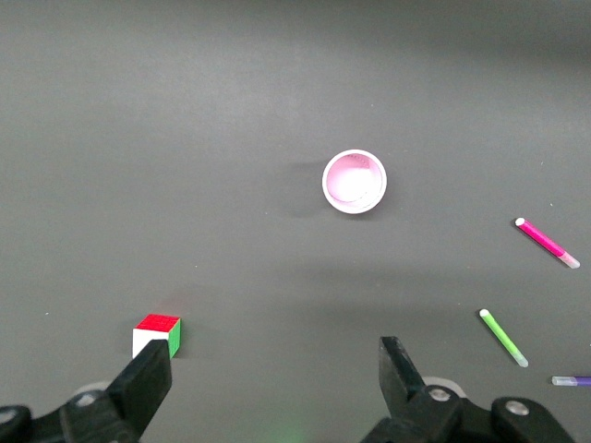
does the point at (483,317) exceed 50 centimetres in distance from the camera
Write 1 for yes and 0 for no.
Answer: 1
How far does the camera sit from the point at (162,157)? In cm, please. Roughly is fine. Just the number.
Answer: 60
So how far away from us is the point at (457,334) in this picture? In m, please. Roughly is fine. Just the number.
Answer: 0.64
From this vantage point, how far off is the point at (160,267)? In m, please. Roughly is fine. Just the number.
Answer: 0.63
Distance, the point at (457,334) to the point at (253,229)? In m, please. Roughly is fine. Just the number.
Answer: 0.41
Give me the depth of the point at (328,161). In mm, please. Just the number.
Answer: 594
